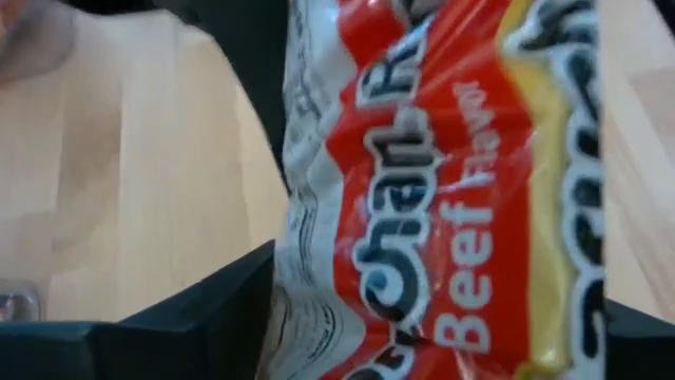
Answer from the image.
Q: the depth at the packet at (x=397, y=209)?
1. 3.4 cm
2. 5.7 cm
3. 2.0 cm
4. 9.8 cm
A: 2
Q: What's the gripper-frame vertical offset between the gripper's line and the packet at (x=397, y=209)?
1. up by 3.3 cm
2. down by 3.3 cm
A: 1
